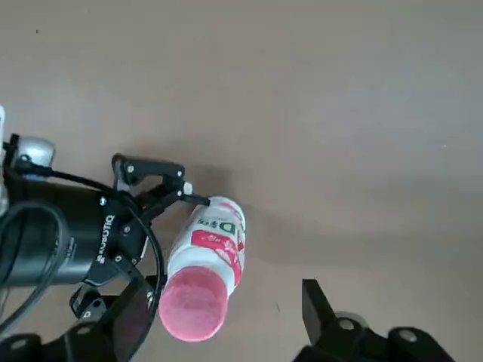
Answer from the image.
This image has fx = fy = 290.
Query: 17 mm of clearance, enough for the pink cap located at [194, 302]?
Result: no
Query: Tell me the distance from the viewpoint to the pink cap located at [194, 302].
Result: 173 mm
